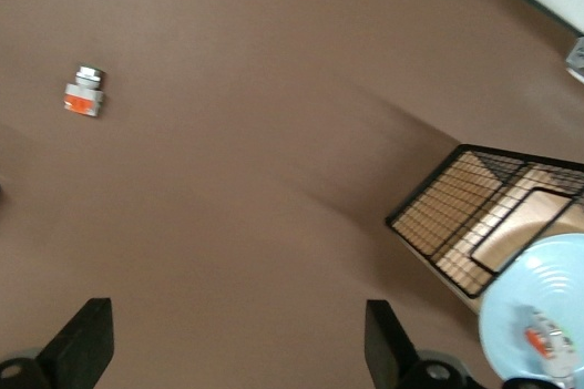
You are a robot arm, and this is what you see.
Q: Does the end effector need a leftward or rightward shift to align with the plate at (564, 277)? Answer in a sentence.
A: I'd say right.
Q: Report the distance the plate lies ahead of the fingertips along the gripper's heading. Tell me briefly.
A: The plate: 28.6 cm.
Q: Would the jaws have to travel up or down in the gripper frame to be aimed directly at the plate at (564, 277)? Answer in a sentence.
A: Shift down.
